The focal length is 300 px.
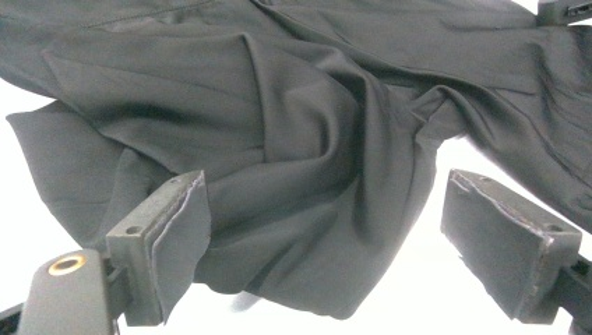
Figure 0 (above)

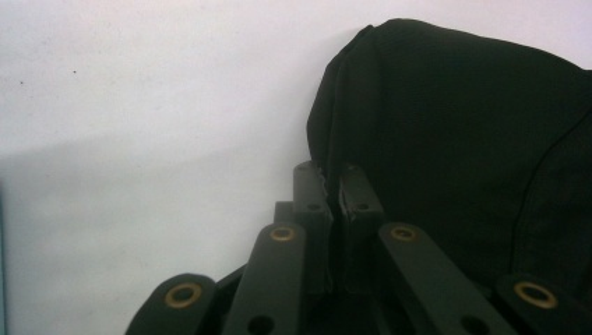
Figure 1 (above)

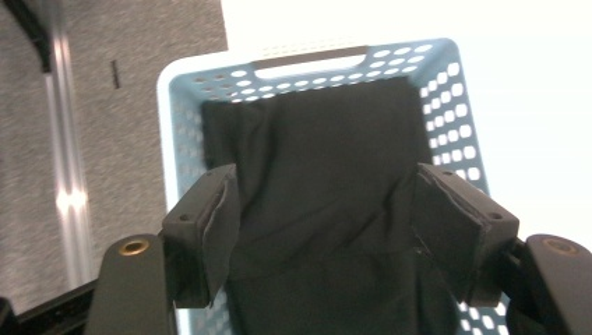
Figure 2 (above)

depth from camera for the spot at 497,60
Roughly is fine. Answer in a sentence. Seen from the camera, the spot at 497,60 lies at a depth of 28 centimetres.
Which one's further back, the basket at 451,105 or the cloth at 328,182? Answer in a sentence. Between the basket at 451,105 and the cloth at 328,182, the one lying at greater depth is the cloth.
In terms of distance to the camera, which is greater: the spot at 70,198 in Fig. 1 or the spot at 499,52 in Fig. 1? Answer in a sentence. Of the spot at 70,198 in Fig. 1 and the spot at 499,52 in Fig. 1, the more distant from the viewpoint is the spot at 499,52 in Fig. 1.
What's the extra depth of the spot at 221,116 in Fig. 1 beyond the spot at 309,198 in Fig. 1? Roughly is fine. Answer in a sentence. From the camera, the spot at 221,116 in Fig. 1 is more distant than the spot at 309,198 in Fig. 1 by 5 centimetres.
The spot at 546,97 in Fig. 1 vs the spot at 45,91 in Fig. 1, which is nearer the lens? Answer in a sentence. For the spot at 546,97 in Fig. 1 versus the spot at 45,91 in Fig. 1, closer to the camera is the spot at 45,91 in Fig. 1.
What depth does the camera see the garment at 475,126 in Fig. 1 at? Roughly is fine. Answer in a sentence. The garment at 475,126 in Fig. 1 lies at roughly 16 centimetres from the camera.
